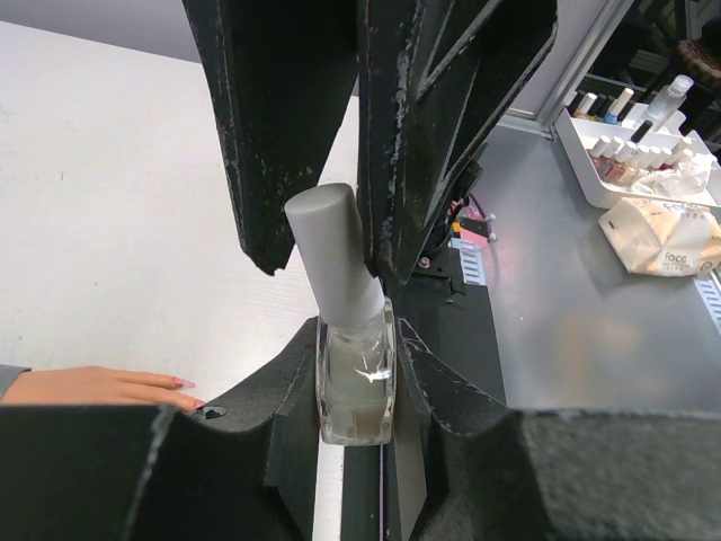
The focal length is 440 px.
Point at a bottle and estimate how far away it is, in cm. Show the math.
Position in the image: (356, 331)
Edge pixels: (318, 320), (391, 308)
Apparent size = sqrt((391 - 318)**2 + (320 - 308)**2) = 74 px
Actual size ~ 2.1 cm
Depth = focal length * actual size / apparent size = 440 * 2.1 / 74 = 12.5 cm
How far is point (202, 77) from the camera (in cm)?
66.0
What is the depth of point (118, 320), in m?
0.421
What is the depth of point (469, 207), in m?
0.611
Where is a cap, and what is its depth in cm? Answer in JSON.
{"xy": [323, 219], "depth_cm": 8.9}
